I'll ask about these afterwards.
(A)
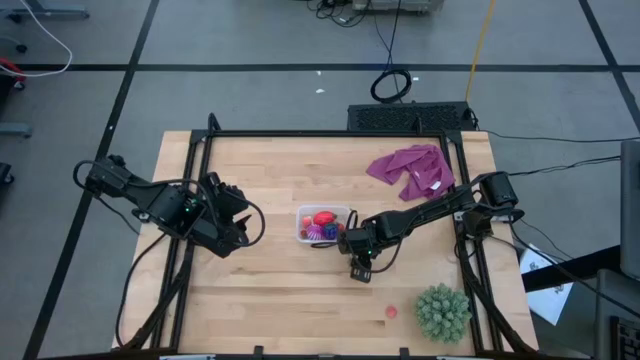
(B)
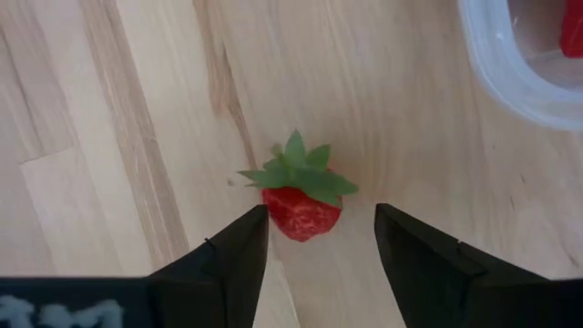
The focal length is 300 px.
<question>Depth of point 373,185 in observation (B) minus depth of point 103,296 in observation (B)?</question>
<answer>3.5in.</answer>
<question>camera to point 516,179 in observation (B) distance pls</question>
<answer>4.4in.</answer>
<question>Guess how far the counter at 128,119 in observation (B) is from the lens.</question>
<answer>5.7in.</answer>
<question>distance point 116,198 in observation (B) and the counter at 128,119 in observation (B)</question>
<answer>1.7in.</answer>
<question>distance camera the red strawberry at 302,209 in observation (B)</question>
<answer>4.2in.</answer>
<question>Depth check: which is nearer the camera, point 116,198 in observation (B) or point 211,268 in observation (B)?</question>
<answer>Point 211,268 in observation (B).</answer>
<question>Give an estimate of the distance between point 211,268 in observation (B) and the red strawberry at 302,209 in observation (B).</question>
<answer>2.0in.</answer>
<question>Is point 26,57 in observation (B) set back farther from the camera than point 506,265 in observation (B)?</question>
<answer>Yep.</answer>
